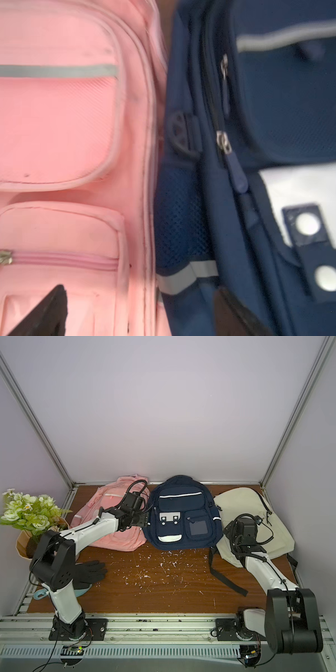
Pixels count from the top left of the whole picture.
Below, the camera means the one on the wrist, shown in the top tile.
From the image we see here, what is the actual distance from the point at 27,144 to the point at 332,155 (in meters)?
0.24

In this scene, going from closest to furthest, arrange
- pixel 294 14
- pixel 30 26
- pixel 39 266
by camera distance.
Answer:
1. pixel 39 266
2. pixel 30 26
3. pixel 294 14

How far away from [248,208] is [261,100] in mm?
87

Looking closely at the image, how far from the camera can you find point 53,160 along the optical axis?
0.14m

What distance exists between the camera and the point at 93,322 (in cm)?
13.6

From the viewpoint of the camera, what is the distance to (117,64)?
0.536 ft

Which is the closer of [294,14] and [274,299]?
[274,299]

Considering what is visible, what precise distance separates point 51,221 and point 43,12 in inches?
7.31

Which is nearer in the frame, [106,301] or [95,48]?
[106,301]

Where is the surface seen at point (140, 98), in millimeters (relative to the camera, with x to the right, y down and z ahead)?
(-26, -60, 170)

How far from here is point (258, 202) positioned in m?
0.16

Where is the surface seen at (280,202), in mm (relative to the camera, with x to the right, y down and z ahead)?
(84, 25, 160)

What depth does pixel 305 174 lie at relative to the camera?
0.17 m

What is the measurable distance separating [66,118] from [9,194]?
78mm

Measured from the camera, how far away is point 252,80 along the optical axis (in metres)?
0.18

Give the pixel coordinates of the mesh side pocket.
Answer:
(181, 215)

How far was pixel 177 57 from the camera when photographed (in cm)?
17.7

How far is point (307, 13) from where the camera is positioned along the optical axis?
18.8 cm
